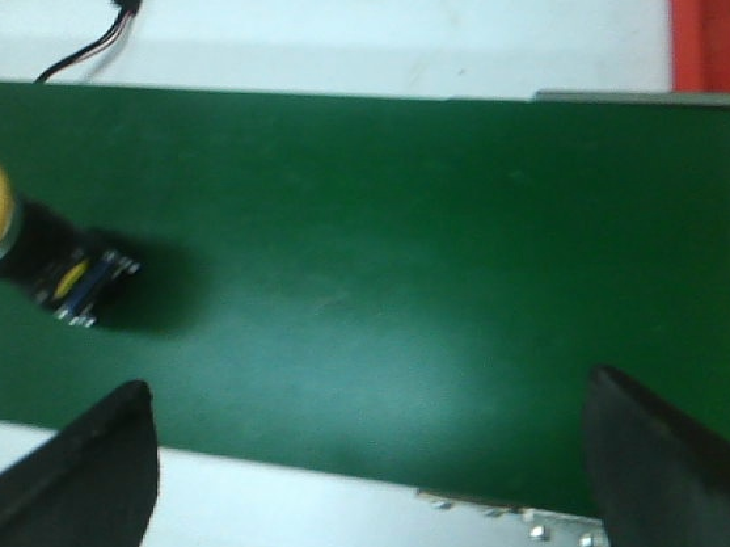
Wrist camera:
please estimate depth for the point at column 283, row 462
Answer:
0.220 m.
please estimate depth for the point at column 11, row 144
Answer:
0.272 m.
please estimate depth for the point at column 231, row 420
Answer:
0.227 m.
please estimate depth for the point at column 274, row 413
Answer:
0.225 m.
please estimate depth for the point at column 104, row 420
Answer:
0.097 m.
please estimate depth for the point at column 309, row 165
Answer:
0.251 m.
